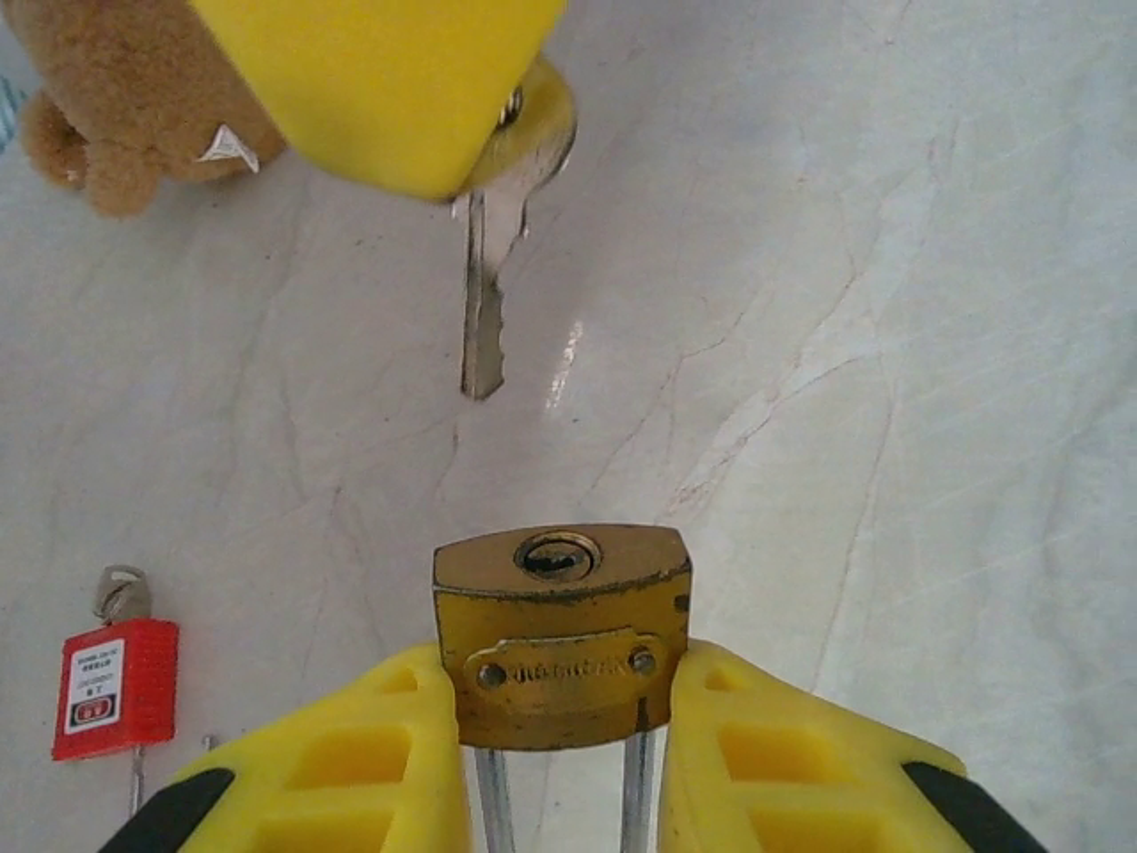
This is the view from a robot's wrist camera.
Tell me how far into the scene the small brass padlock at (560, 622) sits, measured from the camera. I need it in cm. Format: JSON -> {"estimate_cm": 7.8}
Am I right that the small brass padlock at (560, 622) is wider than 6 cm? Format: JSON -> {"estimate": false}
